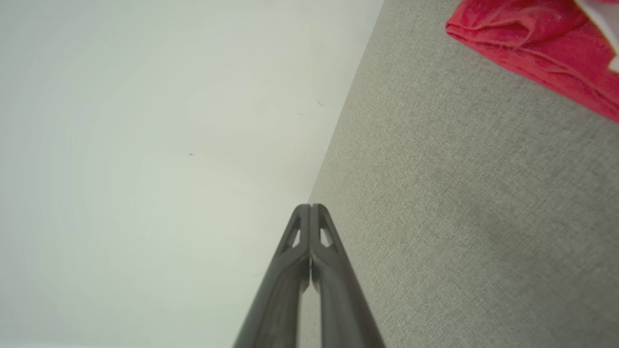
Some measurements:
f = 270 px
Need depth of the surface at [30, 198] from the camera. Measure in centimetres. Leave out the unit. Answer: 54.8
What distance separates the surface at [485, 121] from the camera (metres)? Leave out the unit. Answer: 0.155
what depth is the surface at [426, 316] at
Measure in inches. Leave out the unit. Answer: 6.6
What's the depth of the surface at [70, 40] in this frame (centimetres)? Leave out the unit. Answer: 43.8
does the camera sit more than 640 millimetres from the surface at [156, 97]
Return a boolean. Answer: false
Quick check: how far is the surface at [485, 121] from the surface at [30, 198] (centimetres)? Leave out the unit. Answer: 78.0
